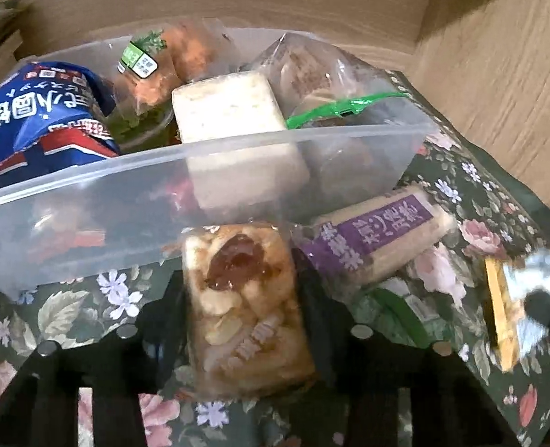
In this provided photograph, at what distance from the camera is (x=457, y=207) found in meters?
0.208

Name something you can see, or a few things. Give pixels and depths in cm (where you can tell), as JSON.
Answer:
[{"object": "purple-labelled cracker pack", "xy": [378, 231], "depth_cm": 14.3}, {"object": "clear-wrapped jam pastry", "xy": [245, 300]}, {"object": "green packet", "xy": [401, 314], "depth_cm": 11.0}, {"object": "pale cake slab", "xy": [227, 107], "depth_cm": 13.4}, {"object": "blue snack bag", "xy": [39, 117], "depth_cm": 7.3}, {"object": "clear plastic bin", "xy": [62, 222]}]

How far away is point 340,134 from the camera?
11.0cm

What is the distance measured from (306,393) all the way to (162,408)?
0.063 metres

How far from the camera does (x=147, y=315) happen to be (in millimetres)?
83

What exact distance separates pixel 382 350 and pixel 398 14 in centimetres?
41.0

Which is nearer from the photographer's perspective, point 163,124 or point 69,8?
point 163,124

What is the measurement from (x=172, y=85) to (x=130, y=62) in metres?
0.028

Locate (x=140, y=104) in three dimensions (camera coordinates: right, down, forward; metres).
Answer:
(-0.069, -0.061, 0.124)

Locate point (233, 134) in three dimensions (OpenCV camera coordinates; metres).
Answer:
(-0.020, -0.044, 0.133)

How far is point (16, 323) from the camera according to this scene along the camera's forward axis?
0.094 meters

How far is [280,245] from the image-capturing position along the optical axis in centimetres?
12.0

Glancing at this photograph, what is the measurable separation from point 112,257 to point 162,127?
0.071 metres

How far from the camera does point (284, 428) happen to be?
97mm

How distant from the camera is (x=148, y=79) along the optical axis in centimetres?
12.1

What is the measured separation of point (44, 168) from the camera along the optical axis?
8.1 centimetres

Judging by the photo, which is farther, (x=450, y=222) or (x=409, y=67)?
(x=409, y=67)
